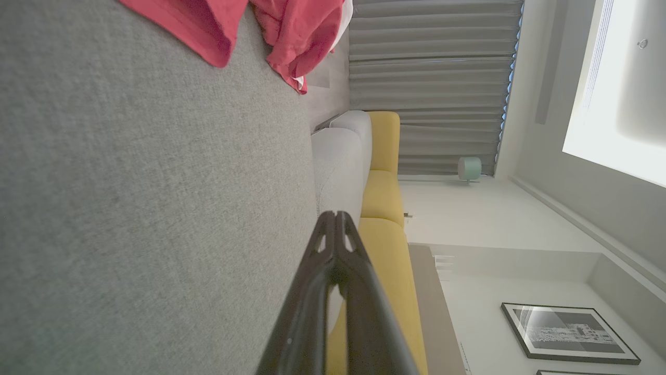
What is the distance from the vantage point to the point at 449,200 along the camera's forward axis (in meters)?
2.831

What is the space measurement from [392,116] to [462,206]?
120.3cm

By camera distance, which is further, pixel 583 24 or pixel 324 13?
pixel 583 24

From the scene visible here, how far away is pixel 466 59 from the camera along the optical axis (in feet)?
10.234

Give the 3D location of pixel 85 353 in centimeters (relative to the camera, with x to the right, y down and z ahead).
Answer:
(-10.6, 6.6, 10.1)

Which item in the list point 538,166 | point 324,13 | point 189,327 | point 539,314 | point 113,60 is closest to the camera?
point 113,60

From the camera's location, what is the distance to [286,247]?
0.974 ft

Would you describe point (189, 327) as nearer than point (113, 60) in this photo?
No

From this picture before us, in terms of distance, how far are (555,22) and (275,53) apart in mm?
3987

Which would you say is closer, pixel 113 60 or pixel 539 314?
pixel 113 60

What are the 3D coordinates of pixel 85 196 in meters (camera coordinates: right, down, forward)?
(-0.102, -0.001, 0.100)

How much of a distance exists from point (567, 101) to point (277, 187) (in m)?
3.499

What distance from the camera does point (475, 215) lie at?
8.083 feet

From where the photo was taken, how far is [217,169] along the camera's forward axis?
17.5cm

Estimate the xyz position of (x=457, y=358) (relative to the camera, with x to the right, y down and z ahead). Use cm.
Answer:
(56.8, 73.4, 113.8)

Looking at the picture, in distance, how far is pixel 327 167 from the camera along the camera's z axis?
31.72 inches

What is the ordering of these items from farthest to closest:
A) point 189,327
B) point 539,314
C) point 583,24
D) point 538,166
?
point 538,166
point 583,24
point 539,314
point 189,327

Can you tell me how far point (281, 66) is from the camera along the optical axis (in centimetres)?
25.9

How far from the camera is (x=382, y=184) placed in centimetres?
239.9

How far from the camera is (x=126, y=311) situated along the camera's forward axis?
118mm

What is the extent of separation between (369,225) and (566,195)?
2.296 metres

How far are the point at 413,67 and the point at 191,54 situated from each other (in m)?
3.689

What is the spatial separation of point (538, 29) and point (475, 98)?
960mm
